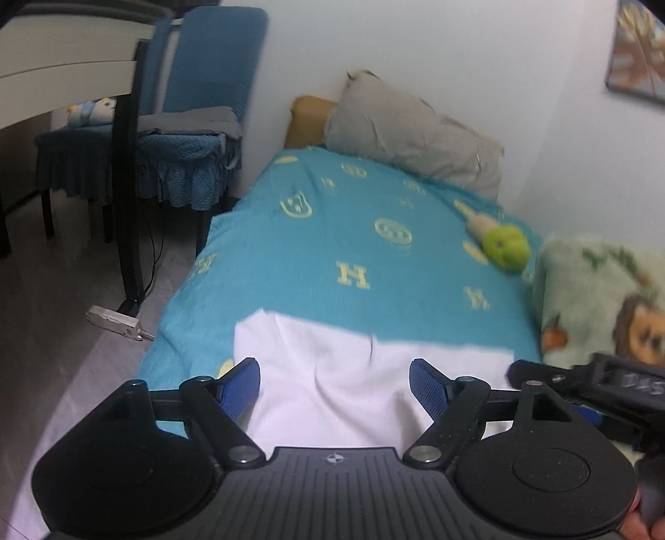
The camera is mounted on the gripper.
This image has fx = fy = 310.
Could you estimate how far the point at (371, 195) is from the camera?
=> 28.0 inches
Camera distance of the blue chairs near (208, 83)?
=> 36.3 inches
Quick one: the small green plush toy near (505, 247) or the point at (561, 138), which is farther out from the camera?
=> the point at (561, 138)
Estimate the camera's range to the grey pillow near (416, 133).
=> 37.0 inches
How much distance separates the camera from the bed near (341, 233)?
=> 19.9 inches
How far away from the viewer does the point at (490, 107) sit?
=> 40.8 inches
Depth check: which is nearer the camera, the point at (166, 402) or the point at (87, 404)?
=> the point at (166, 402)
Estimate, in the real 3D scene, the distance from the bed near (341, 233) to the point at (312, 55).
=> 36.2 inches
